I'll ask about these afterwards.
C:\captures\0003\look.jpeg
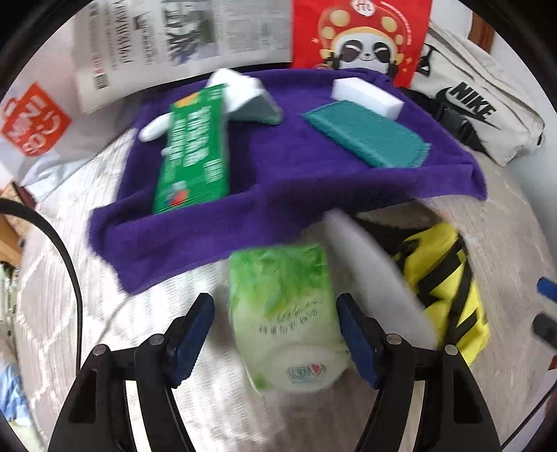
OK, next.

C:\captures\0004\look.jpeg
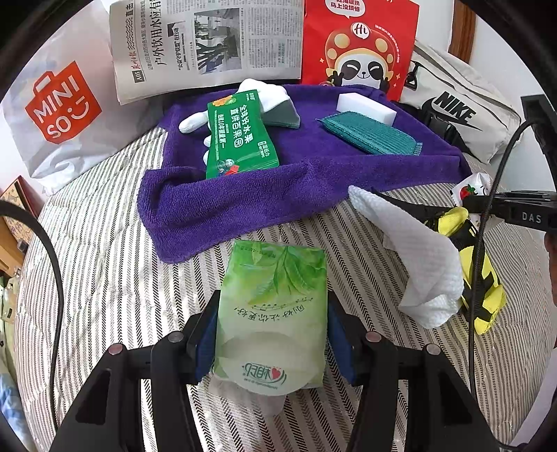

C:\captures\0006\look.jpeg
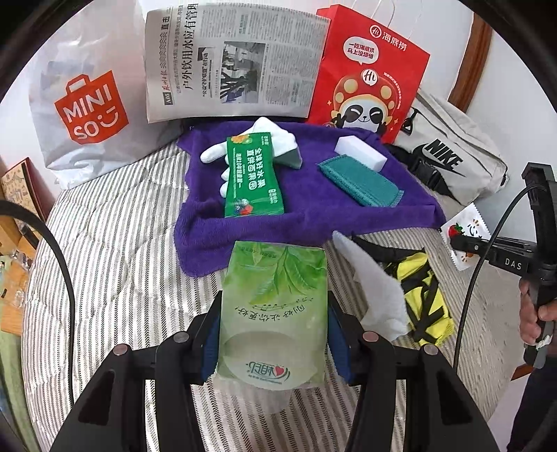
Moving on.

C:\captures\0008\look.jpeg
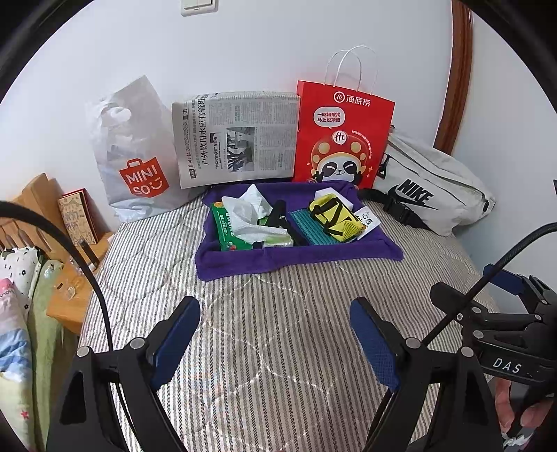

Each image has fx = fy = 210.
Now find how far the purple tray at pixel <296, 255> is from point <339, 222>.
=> 0.118 m
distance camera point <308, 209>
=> 0.449 m
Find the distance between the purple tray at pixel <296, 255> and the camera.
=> 0.358 m
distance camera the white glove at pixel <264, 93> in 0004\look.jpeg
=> 0.179 m
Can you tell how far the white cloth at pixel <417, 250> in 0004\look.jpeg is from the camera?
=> 0.103 m
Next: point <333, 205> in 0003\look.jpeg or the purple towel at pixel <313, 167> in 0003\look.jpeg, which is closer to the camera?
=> point <333, 205> in 0003\look.jpeg
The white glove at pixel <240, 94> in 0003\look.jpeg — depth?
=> 0.146 m
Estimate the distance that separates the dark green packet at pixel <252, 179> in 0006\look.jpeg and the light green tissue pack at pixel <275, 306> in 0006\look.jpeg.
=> 0.151 m
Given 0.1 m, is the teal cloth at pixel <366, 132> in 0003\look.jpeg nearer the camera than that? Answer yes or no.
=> no
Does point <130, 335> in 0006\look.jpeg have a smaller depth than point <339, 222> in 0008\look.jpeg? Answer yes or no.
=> yes
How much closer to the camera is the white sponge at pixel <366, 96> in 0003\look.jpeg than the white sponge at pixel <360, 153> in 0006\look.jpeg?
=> 0.117 m
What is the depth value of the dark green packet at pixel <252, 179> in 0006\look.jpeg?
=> 0.213 m
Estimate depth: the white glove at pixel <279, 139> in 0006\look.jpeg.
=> 0.237 m
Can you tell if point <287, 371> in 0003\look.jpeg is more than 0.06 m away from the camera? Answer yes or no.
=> yes
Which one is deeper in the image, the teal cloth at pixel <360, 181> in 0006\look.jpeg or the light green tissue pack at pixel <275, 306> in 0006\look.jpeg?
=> the teal cloth
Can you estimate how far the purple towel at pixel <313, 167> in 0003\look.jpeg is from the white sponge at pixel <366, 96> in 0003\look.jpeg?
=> 0.137 m
